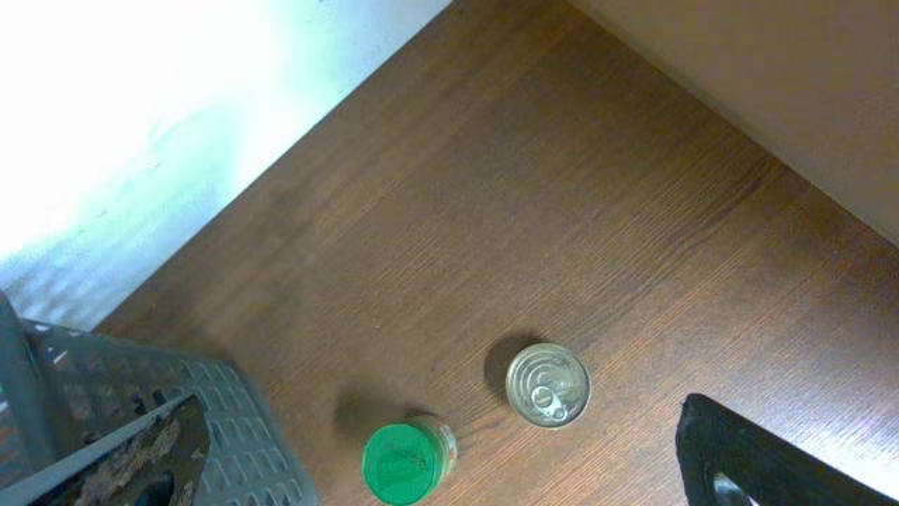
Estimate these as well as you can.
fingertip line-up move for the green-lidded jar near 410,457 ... Left by 0.030 m; down by 0.242 m
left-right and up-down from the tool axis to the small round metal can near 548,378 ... Right by 0.093 m; down by 0.208 m
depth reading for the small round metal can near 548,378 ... 0.417 m
